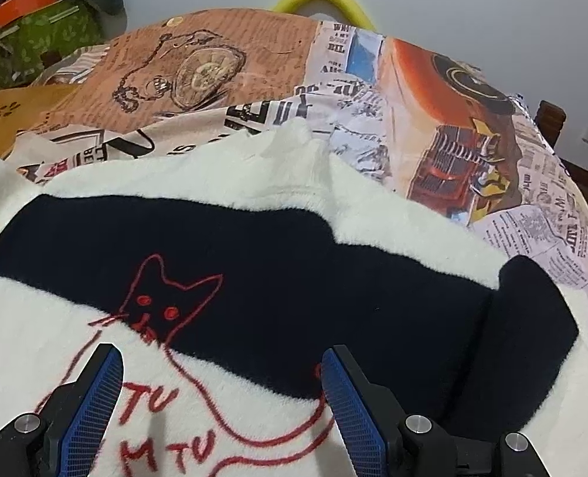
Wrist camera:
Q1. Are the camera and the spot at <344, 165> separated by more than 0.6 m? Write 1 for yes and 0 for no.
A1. 0

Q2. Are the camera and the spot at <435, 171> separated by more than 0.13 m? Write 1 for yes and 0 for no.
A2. 1

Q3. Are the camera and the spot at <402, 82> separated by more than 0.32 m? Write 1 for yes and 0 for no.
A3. 1

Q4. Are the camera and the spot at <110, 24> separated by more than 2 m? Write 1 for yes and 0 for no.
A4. 0

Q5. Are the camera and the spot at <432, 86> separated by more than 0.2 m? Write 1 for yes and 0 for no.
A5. 1

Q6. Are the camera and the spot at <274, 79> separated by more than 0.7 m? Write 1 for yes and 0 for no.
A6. 0

